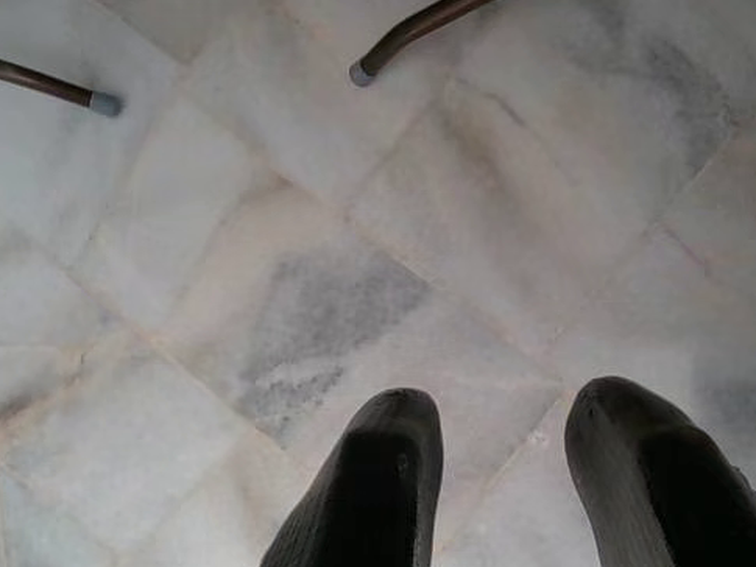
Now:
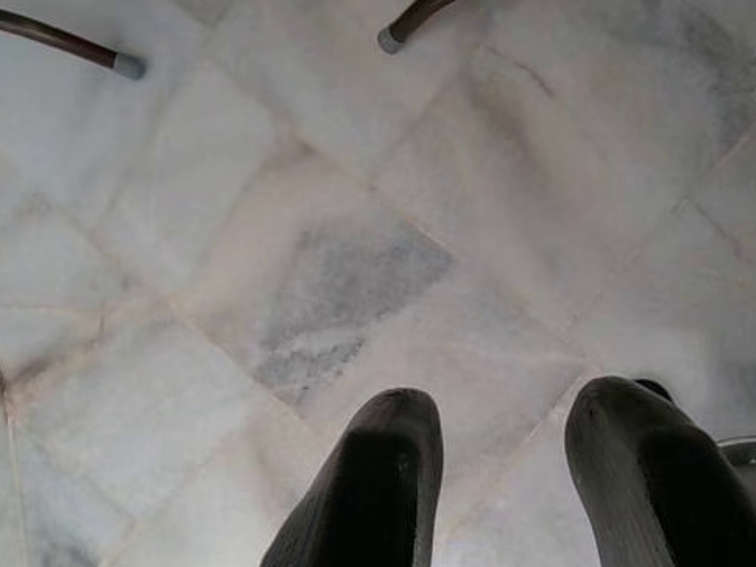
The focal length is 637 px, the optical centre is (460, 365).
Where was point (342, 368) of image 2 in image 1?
[321, 398]
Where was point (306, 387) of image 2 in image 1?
[286, 417]
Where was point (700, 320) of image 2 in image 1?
[674, 341]
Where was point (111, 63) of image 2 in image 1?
[87, 101]
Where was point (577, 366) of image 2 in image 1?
[554, 391]
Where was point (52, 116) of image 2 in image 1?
[30, 154]
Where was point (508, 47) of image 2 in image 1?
[478, 78]
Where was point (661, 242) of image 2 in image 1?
[633, 265]
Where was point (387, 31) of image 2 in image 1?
[358, 65]
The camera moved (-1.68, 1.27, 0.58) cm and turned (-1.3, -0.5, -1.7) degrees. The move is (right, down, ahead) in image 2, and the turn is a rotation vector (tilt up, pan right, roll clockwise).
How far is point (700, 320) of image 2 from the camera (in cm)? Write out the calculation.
In image 1: (674, 341)
Lens distortion: small
With the camera's turn undone = (674, 341) rotated by (1.3, 0.5, 1.7) degrees = (681, 333)
Shift in x = 681 - 700 = -19 px
Pixels from centre = 681 - 460 = 221 px
Depth = (focal length * move right - pixels from centre * move ahead) / shift = (637 * (-1.68) - 221 * 0.58) / (-19) = (-1070.16 - 128.18) / (-19) = -1198.34 / (-19) = 63.1 cm
